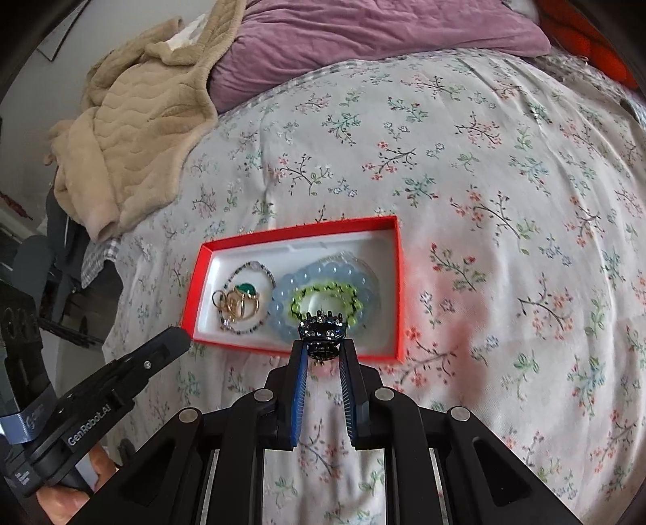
The distance from the camera to the flowered bed at pixel x=504, y=201 is 170 mm.
The real-world distance between point x=264, y=185 and the flowered bed at pixel x=504, y=201 is approximately 268 mm.
The direct distance between point x=128, y=299 and point x=188, y=444 works out to 493 mm.
Of point x=441, y=434 and point x=323, y=109, the one in front from the camera's view is point x=441, y=434.
Given point x=128, y=299 and point x=264, y=185, the farther one from the lens is point x=128, y=299.
